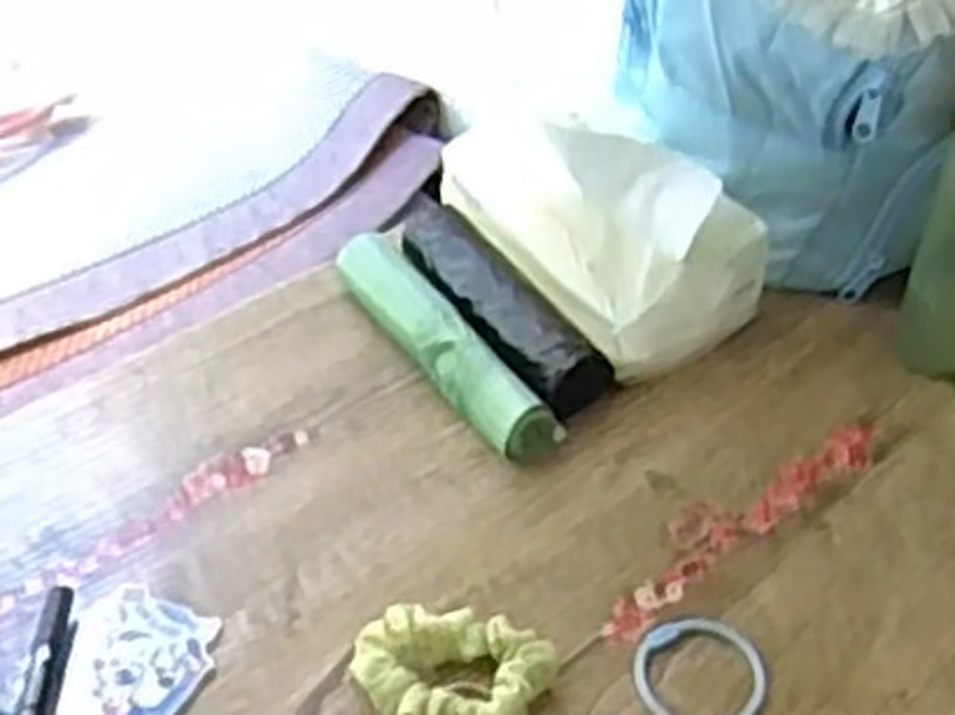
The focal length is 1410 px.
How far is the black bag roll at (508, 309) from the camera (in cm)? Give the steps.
Edges: (411, 207), (594, 403)
Real size ≈ 12.4 cm
Size in pixels = √((594 − 411)² + (403 − 207)²) = 268 px
Depth = focal length × real size ÷ size in pixels = 1410 × 12.4 ÷ 268 = 65.2 cm
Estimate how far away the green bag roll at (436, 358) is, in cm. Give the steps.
Edges: (352, 239), (541, 459)
Real size ≈ 13.0 cm
Size in pixels = √((541 − 352)² + (459 − 239)²) = 290 px
Depth = focal length × real size ÷ size in pixels = 1410 × 13.0 ÷ 290 = 63.2 cm
